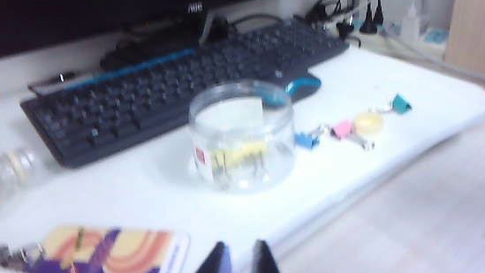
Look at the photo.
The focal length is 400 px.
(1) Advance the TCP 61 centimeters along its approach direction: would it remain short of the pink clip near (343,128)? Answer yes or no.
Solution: No
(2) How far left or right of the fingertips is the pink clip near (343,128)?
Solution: It comes to 7.2 centimeters to the right.
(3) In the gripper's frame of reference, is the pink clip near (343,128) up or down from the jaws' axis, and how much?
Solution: You'd move 16.9 centimeters down.
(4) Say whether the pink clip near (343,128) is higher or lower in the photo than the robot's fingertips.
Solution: In the photo, the pink clip near (343,128) appears higher than the robot's fingertips.
